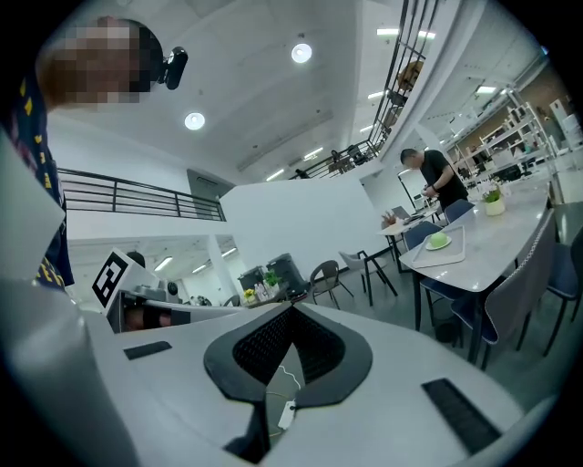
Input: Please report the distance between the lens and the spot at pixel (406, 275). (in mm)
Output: 1666
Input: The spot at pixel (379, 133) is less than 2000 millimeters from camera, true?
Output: No
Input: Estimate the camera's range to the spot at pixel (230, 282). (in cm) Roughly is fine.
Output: 320
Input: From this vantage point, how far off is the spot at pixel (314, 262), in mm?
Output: 3432
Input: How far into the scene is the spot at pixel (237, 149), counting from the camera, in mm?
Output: 5187
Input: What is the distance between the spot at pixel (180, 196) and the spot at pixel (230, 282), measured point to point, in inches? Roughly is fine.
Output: 104
